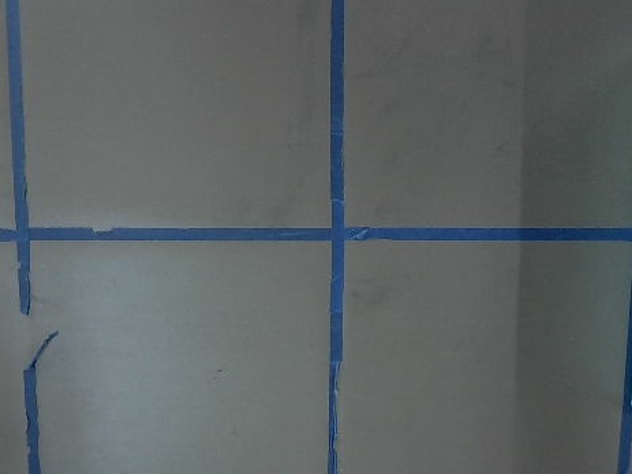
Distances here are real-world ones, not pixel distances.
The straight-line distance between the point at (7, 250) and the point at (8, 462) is 17 centimetres.
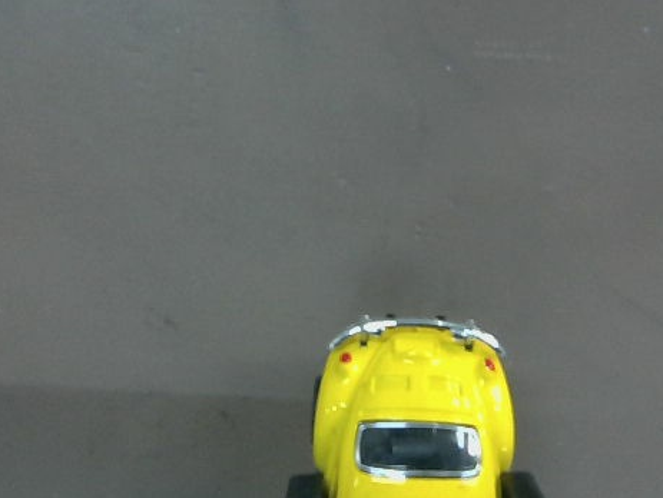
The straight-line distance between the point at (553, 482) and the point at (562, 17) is 13 centimetres.
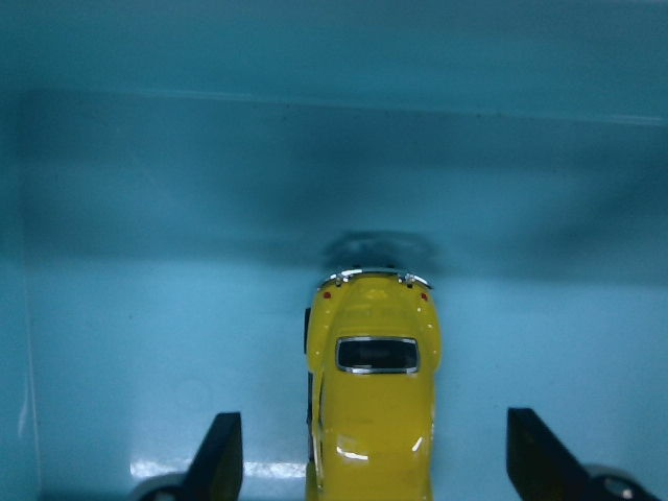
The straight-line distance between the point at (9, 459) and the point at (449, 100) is 21 centimetres.
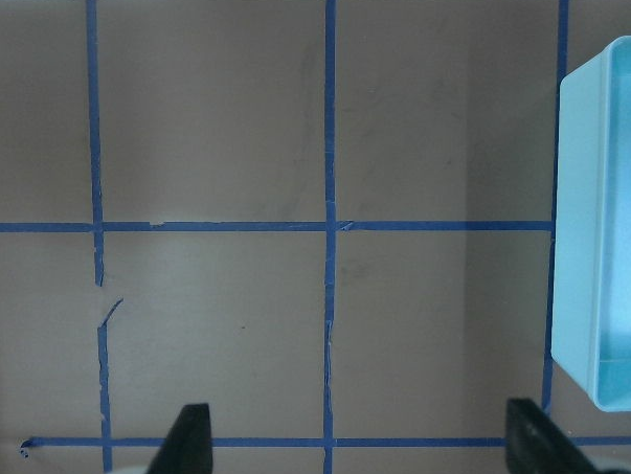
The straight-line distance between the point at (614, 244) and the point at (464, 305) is 17 centimetres.
